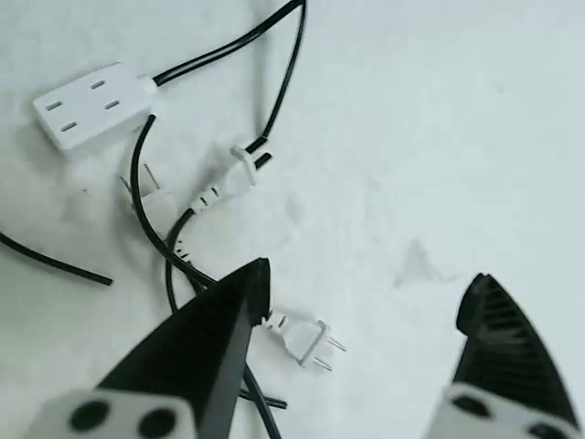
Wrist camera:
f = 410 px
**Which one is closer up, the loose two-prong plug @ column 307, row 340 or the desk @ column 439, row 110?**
The loose two-prong plug

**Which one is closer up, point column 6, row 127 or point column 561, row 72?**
Point column 6, row 127

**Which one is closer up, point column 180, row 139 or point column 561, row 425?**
Point column 561, row 425

